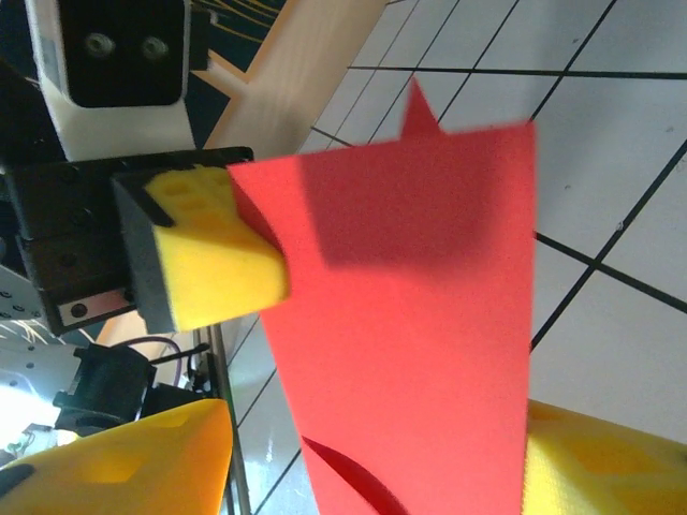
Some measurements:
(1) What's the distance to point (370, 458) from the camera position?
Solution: Roughly 121 mm from the viewpoint.
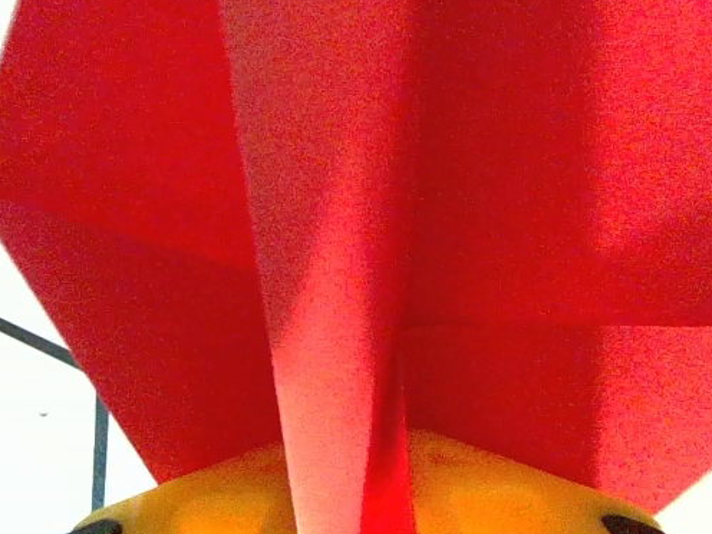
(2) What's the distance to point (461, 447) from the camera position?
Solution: Roughly 82 mm from the viewpoint.
